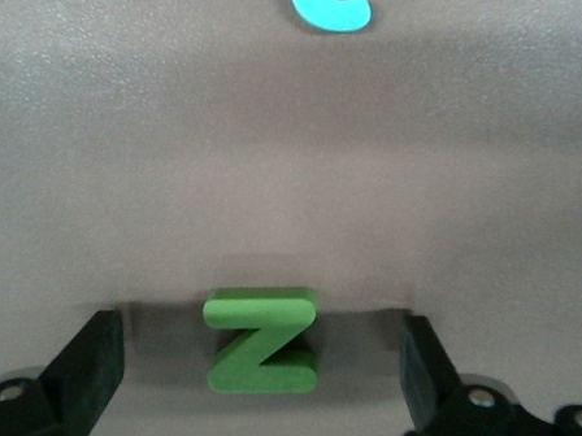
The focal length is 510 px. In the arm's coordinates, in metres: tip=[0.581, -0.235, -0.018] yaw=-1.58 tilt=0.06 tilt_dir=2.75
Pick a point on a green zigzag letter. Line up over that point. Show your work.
Green zigzag letter: pixel (253, 366)
Going straight down, the gripper lands at: (262, 341)
Error right in the picture ≈ -0.001 m
Error up in the picture ≈ 0.003 m
Picture right, in the arm's axes = (cos(yaw), sin(yaw)) = (cos(-1.58), sin(-1.58)) = (-0.009, -1.000)
Picture up, in the arm's axes = (-sin(yaw), cos(yaw)) = (1.000, -0.009)
Move = error right × picture right + error up × picture up = -0.001 × (-0.009, -1.000) + 0.003 × (1.000, -0.009) = (0.003, 0.001) m
New position = tip + move = (0.581, -0.235) + (0.003, 0.001) = (0.584, -0.234) m
Length of the move = √(0.003² + 0.001²) = 0.003 m
Lined up to begin with (within 0.02 m)? 0.003 < 0.02, so yes
